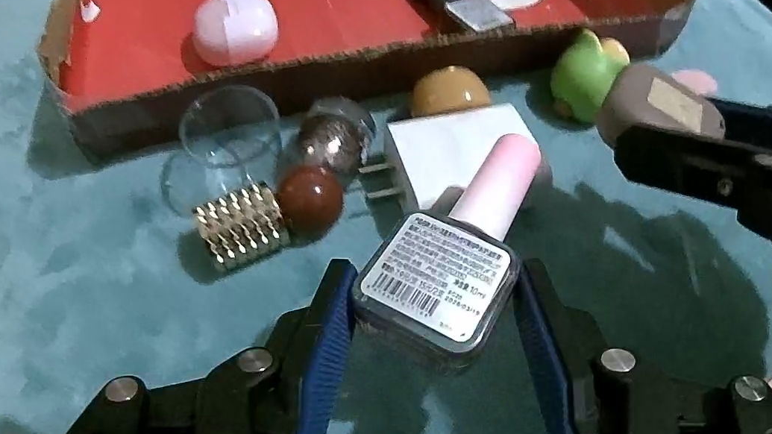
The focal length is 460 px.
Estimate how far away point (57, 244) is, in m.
0.144
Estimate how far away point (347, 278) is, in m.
0.108
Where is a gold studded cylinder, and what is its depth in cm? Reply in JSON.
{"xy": [240, 227], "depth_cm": 14.7}
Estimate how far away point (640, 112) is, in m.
0.136
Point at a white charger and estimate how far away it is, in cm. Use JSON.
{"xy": [438, 145], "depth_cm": 18.0}
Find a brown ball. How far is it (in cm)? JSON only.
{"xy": [311, 201], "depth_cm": 16.0}
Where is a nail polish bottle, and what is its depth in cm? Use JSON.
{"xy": [445, 268], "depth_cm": 10.8}
